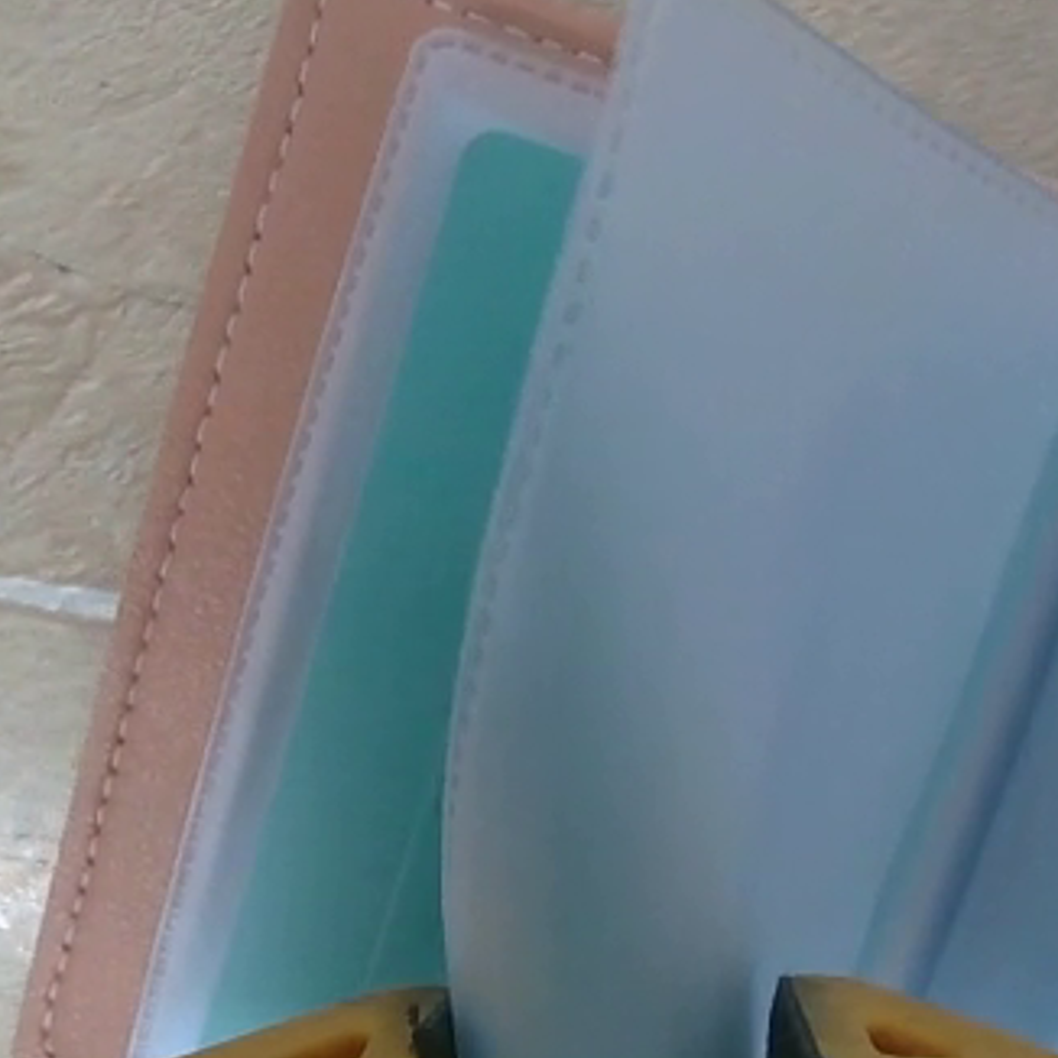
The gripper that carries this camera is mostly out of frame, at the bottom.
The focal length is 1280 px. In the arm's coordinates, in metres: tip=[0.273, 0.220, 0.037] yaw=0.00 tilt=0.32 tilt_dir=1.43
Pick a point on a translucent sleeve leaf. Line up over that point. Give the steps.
Translucent sleeve leaf: at (783, 559)
Going straight down, the gripper lands at: (621, 1040)
Offset right in the picture: about 0.012 m
Offset up in the picture: about 0.035 m
Picture right, in the arm's axes = (cos(yaw), sin(yaw)) = (cos(0.00), sin(0.00)) = (1.000, 0.000)
Picture up, in the arm's axes = (-sin(yaw), cos(yaw)) = (0.000, 1.000)
Move = offset right * picture right + offset up * picture up = 0.012 * (1.000, 0.000) + 0.035 * (0.000, 1.000) = (0.012, 0.035) m
Goal = tip + move = (0.273, 0.220) + (0.012, 0.035) = (0.285, 0.255) m
Length of the move = sqrt(0.012^2 + 0.035^2) = 0.037 m
Lined up before the move (within 0.02 m)? 0.037 >= 0.02, so no
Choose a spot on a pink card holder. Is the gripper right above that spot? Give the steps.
Pink card holder: at (215, 559)
Going straight down, the gripper lands at: (621, 1040)
Offset right in the picture: about -0.035 m
Offset up in the picture: about 0.033 m
Picture right, in the arm's axes = (cos(yaw), sin(yaw)) = (cos(0.00), sin(0.00)) = (1.000, 0.000)
Picture up, in the arm's axes = (-sin(yaw), cos(yaw)) = (0.000, 1.000)
Move = offset right * picture right + offset up * picture up = -0.035 * (1.000, 0.000) + 0.033 * (0.000, 1.000) = (-0.035, 0.033) m
Goal = tip + move = (0.273, 0.220) + (-0.035, 0.033) = (0.238, 0.253) m
Length of the move = sqrt((-0.035)^2 + 0.033^2) = 0.048 m
Lined up (within 0.02 m)? 0.048 >= 0.02, so no
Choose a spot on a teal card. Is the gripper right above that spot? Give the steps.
Teal card: at (394, 686)
Going straight down, the gripper lands at: (621, 1040)
Offset right in the picture: about -0.019 m
Offset up in the picture: about 0.022 m
Picture right, in the arm's axes = (cos(yaw), sin(yaw)) = (cos(0.00), sin(0.00)) = (1.000, 0.000)
Picture up, in the arm's axes = (-sin(yaw), cos(yaw)) = (0.000, 1.000)
Move = offset right * picture right + offset up * picture up = -0.019 * (1.000, 0.000) + 0.022 * (0.000, 1.000) = (-0.019, 0.022) m
Goal = tip + move = (0.273, 0.220) + (-0.019, 0.022) = (0.254, 0.242) m
Length of the move = sqrt((-0.019)^2 + 0.022^2) = 0.029 m
Lined up (within 0.02 m)? 0.029 >= 0.02, so no
